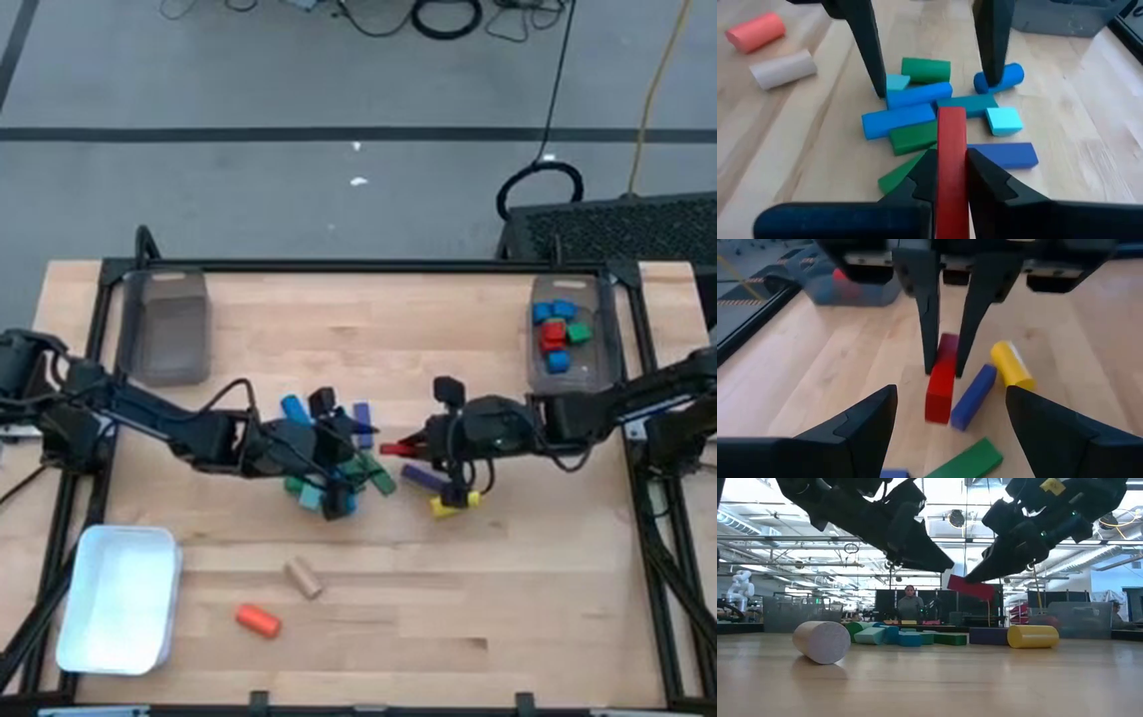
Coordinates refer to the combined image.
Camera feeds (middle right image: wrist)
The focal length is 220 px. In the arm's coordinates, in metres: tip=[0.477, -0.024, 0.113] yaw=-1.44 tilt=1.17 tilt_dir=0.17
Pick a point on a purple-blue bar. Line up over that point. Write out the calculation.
Purple-blue bar: pixel (973, 395)
Spot straight below the gripper: (952, 414)
Gap right in the image ~ 0.022 m
Gap up in the image ~ 0.068 m
Image right, in the arm's axes = (cos(yaw), sin(yaw)) = (cos(-1.44), sin(-1.44)) = (0.130, -0.991)
Image up, in the arm's axes = (-sin(yaw), cos(yaw)) = (0.991, 0.130)
Move = gap right * image right + gap up * image up = 0.022 * (0.130, -0.991) + 0.068 * (0.991, 0.130) = (0.070, -0.013) m
Target = tip + move = (0.477, -0.024) + (0.070, -0.013) = (0.547, -0.037) m
Distance to move = sqrt(0.070**2 + (-0.013)**2) = 0.071 m
Lined up before moving (within 0.02 m)? 0.071 >= 0.02, so no
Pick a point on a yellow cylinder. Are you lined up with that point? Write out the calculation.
Yellow cylinder: pixel (1011, 364)
Spot straight below the gripper: (952, 414)
Gap right in the image ~ 0.067 m
Gap up in the image ~ 0.099 m
Image right, in the arm's axes = (cos(yaw), sin(yaw)) = (cos(-1.44), sin(-1.44)) = (0.130, -0.991)
Image up, in the arm's axes = (-sin(yaw), cos(yaw)) = (0.991, 0.130)
Move = gap right * image right + gap up * image up = 0.067 * (0.130, -0.991) + 0.099 * (0.991, 0.130) = (0.107, -0.054) m
Target = tip + move = (0.477, -0.024) + (0.107, -0.054) = (0.584, -0.078) m
Distance to move = sqrt(0.107**2 + (-0.054)**2) = 0.120 m
Lined up (within 0.02 m)? 0.120 >= 0.02, so no
